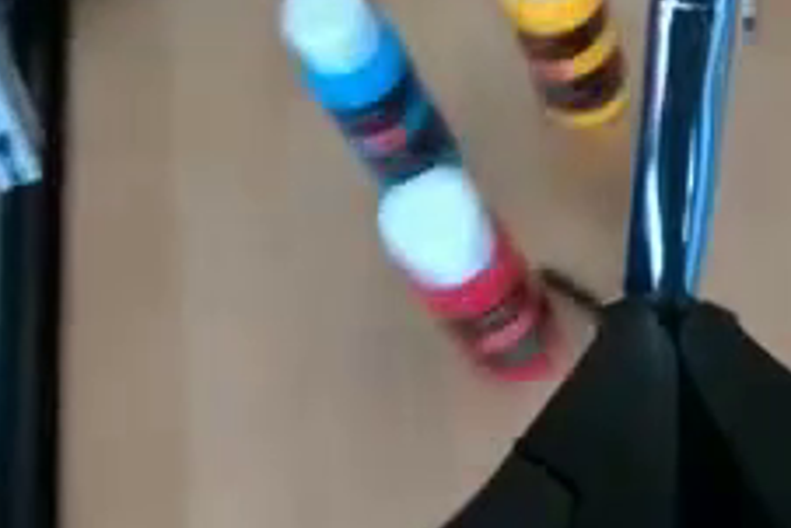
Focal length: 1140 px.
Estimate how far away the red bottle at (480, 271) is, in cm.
31.6
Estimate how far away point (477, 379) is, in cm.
38.6
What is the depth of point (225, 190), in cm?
44.6
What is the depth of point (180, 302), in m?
0.43
